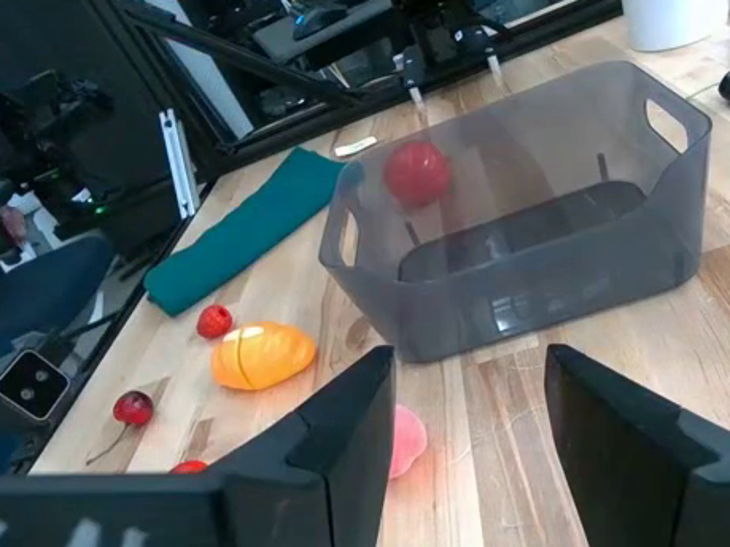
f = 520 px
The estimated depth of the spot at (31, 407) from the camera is 0.399 metres.
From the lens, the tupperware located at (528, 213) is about 0.367 metres away.
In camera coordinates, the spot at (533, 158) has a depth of 0.355 metres.
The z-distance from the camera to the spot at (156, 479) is 0.038 metres.
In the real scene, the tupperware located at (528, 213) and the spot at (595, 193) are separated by 0.049 metres, point to point.
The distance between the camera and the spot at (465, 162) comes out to 0.366 metres.
